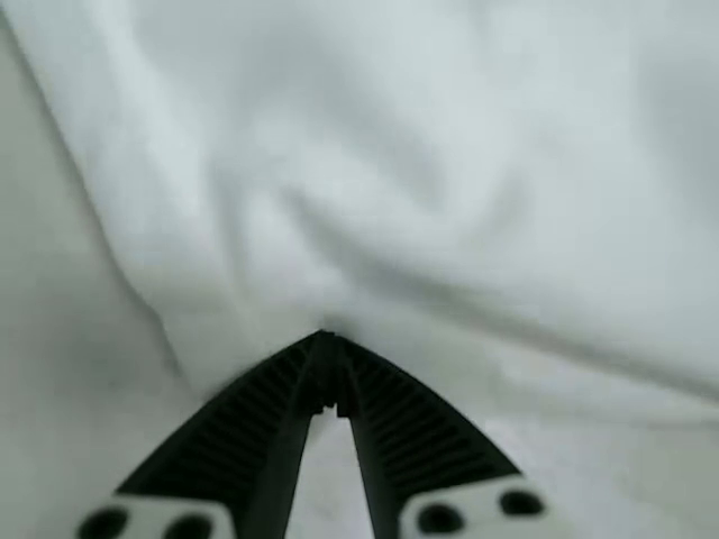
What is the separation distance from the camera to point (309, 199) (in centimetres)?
11.0

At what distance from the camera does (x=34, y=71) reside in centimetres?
10.2

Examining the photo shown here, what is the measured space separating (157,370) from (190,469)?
45 mm

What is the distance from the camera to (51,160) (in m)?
0.108

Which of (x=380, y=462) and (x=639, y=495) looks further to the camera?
(x=639, y=495)

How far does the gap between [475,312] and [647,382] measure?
0.149 ft

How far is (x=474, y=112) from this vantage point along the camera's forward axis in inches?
4.13

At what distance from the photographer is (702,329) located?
115mm

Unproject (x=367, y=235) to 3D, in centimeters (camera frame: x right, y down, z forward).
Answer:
(0.4, -0.6, 11.2)

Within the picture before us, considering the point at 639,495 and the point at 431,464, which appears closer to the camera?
the point at 431,464

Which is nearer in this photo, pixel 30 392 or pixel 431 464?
pixel 431 464

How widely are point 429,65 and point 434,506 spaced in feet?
0.261

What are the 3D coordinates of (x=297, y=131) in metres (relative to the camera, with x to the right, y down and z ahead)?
(-0.010, -0.027, 0.107)

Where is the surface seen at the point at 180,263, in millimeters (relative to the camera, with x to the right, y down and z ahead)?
(-37, 0, 113)

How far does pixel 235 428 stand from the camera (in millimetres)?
94

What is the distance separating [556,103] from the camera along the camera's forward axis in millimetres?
104

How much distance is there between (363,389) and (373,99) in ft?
0.193

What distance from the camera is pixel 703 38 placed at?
3.77 inches

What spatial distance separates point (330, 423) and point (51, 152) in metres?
0.088

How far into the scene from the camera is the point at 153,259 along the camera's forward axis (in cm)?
11.2

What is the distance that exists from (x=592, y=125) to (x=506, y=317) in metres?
0.045
